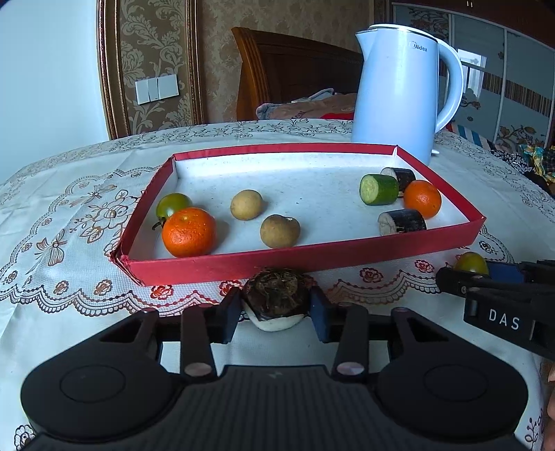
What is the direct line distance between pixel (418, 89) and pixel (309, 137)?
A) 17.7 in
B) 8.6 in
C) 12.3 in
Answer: B)
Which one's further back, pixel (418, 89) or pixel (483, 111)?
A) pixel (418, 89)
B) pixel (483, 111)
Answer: B)
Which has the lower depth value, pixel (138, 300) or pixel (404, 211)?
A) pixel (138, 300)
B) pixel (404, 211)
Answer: A)
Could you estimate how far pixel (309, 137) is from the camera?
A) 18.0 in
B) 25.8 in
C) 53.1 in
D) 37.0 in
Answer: A)
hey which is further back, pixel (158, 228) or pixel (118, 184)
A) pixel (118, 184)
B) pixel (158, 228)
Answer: A)
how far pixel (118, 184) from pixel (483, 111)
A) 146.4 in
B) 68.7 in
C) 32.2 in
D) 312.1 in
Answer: A)
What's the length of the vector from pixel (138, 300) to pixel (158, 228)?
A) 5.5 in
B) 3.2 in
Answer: B)
